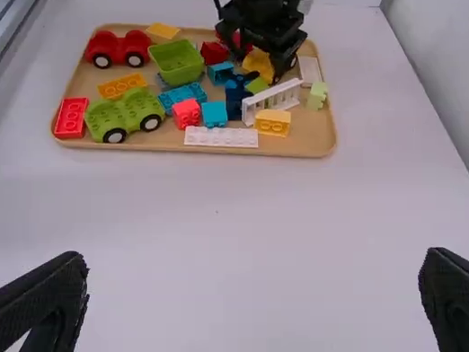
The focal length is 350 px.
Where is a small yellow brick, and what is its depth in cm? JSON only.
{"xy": [272, 123], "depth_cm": 47.5}
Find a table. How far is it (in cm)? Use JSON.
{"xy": [261, 208], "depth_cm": 41.7}
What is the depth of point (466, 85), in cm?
53.2
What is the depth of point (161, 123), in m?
0.48
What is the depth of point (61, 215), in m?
0.39
